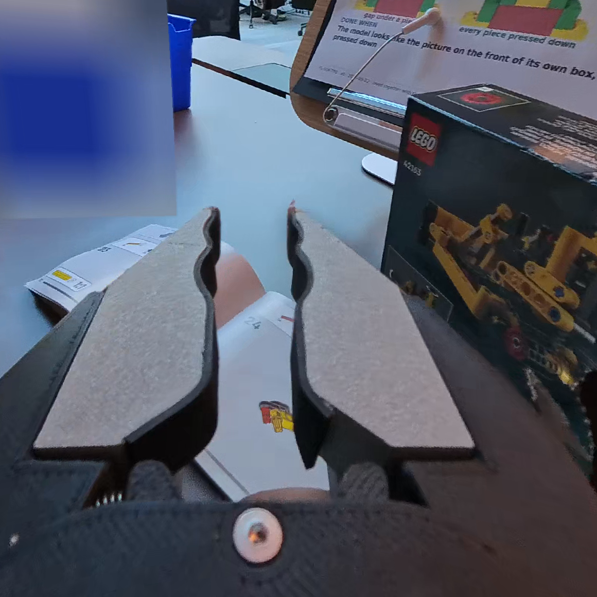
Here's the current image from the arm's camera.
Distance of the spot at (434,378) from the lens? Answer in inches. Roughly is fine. 3
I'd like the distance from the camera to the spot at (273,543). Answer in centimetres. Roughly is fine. 5
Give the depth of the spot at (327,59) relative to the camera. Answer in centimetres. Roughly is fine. 32
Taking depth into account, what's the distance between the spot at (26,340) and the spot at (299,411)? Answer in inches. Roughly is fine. 8
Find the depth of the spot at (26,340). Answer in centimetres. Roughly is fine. 22
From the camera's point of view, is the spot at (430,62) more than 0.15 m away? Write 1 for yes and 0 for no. 1
